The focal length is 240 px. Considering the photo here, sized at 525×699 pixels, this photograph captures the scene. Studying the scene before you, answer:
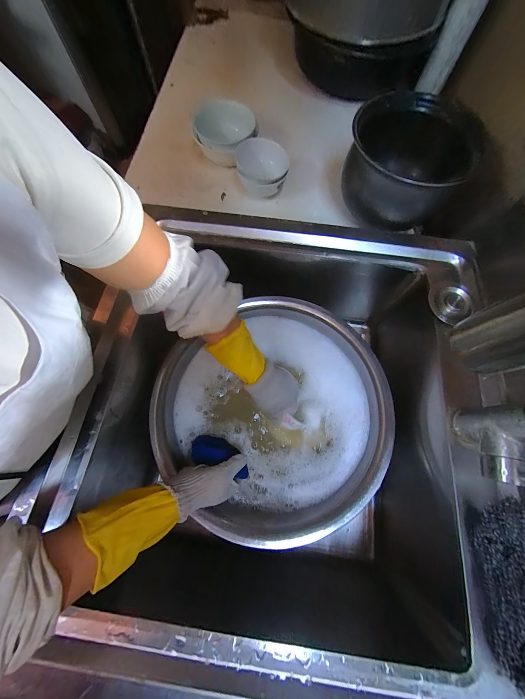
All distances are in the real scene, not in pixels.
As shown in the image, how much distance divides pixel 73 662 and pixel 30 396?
311 mm

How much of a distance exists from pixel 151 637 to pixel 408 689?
0.943 ft

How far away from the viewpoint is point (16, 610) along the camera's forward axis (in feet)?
0.652

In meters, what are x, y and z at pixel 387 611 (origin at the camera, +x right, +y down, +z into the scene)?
(0.185, 0.390, 0.360)

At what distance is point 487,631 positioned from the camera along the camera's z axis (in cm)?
27.8

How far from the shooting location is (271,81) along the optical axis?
2.625 ft

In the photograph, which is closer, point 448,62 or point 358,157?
point 358,157

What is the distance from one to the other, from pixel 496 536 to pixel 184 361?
536 mm

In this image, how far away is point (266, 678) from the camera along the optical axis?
0.863ft

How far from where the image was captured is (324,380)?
0.542 metres

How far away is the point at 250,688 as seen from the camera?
0.259m

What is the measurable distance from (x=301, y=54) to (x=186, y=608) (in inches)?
47.87

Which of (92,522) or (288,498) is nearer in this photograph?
(92,522)

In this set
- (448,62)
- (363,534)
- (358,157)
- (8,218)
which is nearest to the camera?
(8,218)

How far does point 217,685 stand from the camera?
10.22 inches

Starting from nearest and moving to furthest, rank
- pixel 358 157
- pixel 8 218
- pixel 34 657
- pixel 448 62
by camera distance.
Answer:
1. pixel 8 218
2. pixel 34 657
3. pixel 358 157
4. pixel 448 62

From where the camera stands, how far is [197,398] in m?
0.517

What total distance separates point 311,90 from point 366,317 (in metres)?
0.699

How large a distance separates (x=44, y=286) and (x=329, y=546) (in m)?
0.652

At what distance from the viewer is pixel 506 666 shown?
261 mm

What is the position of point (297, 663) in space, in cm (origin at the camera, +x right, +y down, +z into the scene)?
(3.9, 34.9, 26.9)

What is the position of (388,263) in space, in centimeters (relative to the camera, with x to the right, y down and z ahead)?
(24.3, -16.6, 46.6)

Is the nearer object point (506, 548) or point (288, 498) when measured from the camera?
point (506, 548)
